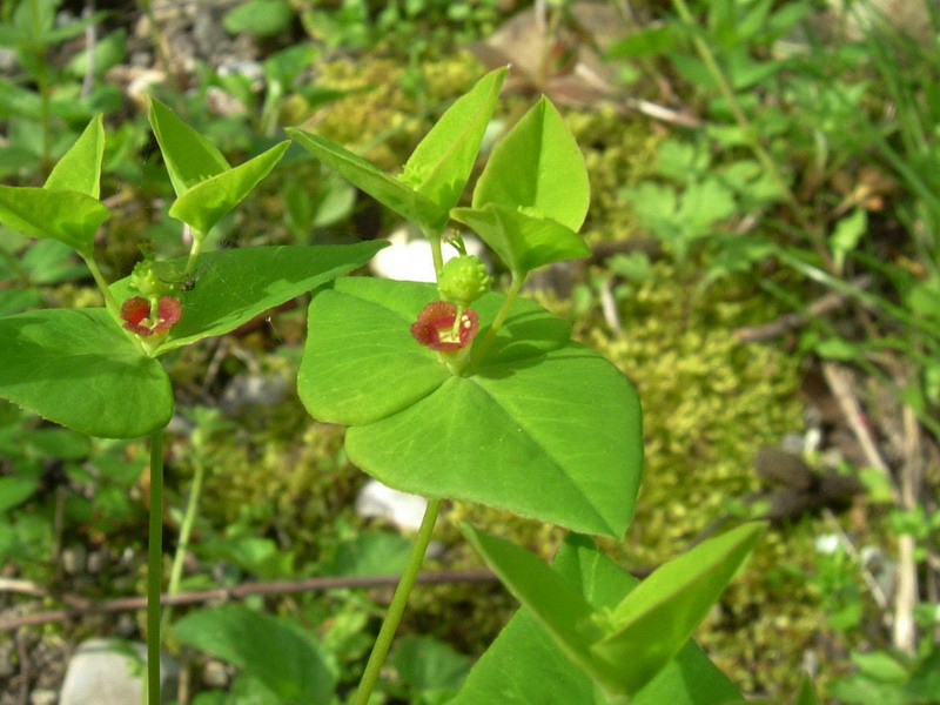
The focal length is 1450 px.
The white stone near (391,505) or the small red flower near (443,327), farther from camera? the white stone
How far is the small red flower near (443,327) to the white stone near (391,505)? roughly 12.6 cm
